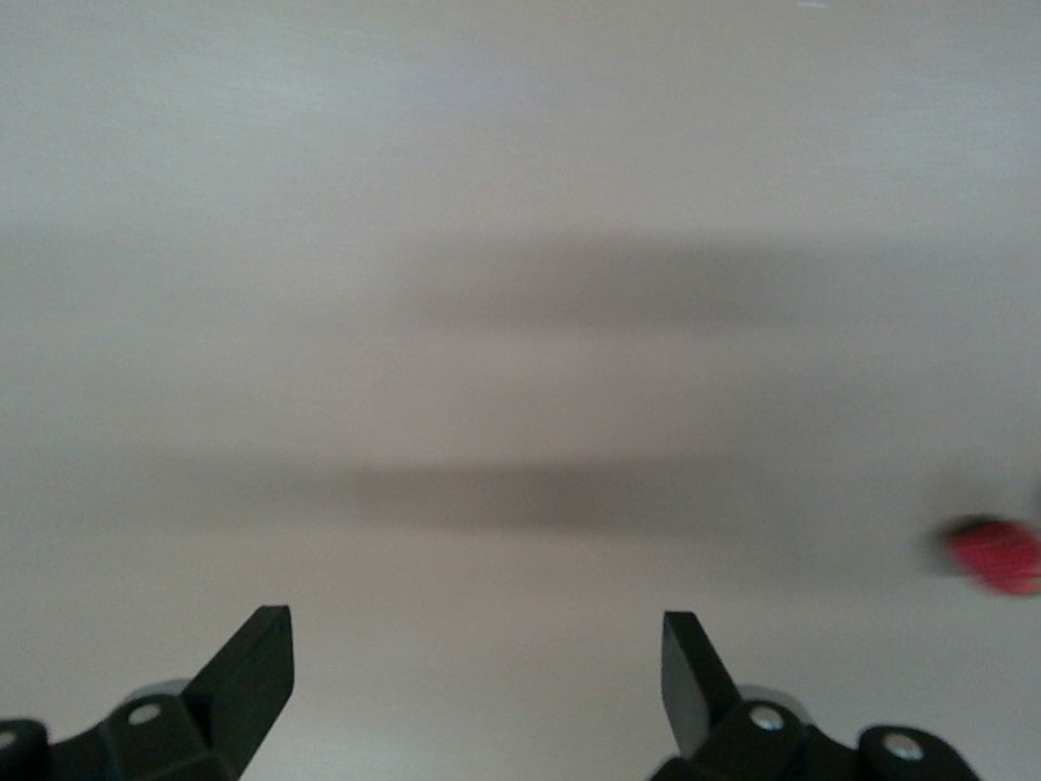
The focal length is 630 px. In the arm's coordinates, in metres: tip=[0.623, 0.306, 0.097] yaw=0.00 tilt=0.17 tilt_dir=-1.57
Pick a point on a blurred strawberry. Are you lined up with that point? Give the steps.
Blurred strawberry: pixel (996, 555)
Spot straight below the gripper: (495, 473)
Error right in the image ≈ 0.203 m
Error up in the image ≈ -0.033 m
Image right, in the arm's axes = (cos(yaw), sin(yaw)) = (cos(0.00), sin(0.00)) = (1.000, 0.000)
Image up, in the arm's axes = (-sin(yaw), cos(yaw)) = (0.000, 1.000)
Move = error right · image right + error up · image up = 0.203 · (1.000, 0.000) + (-0.033) · (0.000, 1.000) = (0.203, -0.033) m
Goal = tip + move = (0.623, 0.306) + (0.203, -0.033) = (0.826, 0.273) m
Distance to move = √(0.203² + (-0.033)²) = 0.206 m
Lined up (within 0.02 m)? 0.206 ≥ 0.02, so no
